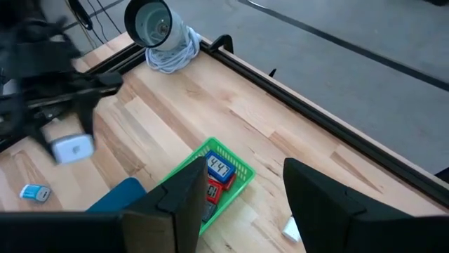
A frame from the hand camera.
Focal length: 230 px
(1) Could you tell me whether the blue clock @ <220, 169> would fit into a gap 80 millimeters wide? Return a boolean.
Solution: true
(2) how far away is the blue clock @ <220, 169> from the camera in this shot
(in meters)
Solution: It's 0.426 meters away.
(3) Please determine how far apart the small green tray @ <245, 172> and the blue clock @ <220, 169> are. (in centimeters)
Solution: Best guess: 5.0 centimeters.
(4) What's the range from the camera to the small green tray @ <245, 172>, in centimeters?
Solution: Looks like 40.6 centimeters.
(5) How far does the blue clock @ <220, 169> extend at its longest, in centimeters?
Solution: Roughly 6.1 centimeters at its longest.
